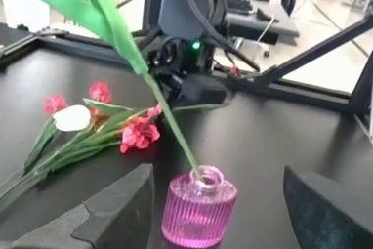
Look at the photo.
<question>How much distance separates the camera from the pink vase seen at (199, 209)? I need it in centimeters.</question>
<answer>About 30.3 centimeters</answer>
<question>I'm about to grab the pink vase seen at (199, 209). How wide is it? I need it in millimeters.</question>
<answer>About 67 millimeters</answer>
